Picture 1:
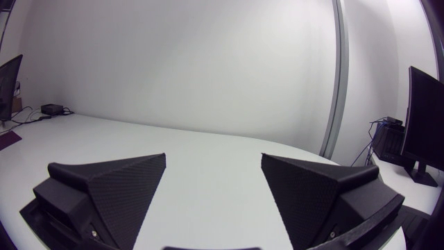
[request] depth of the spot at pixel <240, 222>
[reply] 256 mm
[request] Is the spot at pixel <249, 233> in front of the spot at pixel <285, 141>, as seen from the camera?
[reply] yep
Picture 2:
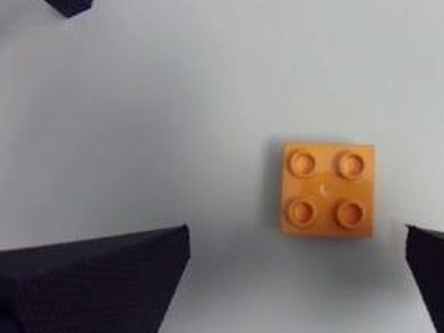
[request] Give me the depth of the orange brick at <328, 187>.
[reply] 114 mm
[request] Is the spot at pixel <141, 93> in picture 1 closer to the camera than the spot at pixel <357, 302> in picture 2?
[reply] nope
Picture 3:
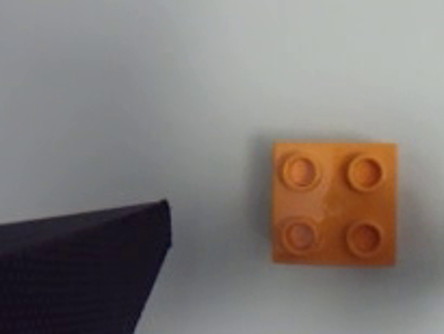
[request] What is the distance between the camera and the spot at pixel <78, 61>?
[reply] 167 mm
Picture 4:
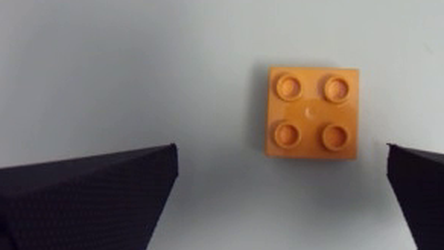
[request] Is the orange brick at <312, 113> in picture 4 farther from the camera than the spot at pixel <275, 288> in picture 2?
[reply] nope
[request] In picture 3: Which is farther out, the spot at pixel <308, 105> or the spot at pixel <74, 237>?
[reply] the spot at pixel <308, 105>
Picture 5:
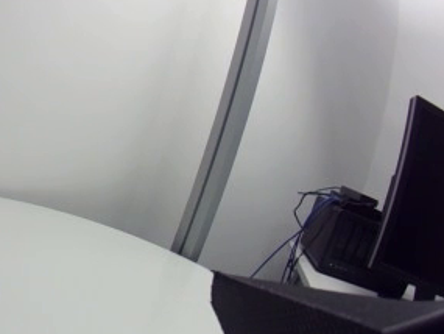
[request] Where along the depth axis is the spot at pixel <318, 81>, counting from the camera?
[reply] 1321 mm
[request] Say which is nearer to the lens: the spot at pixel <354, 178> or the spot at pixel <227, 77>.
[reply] the spot at pixel <227, 77>
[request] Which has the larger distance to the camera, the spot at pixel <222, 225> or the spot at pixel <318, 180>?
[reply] the spot at pixel <318, 180>
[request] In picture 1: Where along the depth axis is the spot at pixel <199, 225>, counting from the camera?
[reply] 241 mm
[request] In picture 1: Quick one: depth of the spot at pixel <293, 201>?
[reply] 67 mm
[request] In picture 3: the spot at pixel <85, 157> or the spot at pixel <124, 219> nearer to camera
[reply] the spot at pixel <124, 219>
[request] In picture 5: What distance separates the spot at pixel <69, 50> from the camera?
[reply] 704 mm
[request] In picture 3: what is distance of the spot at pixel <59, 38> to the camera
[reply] 170 mm
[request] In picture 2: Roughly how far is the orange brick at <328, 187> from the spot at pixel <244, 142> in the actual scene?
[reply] 44 mm
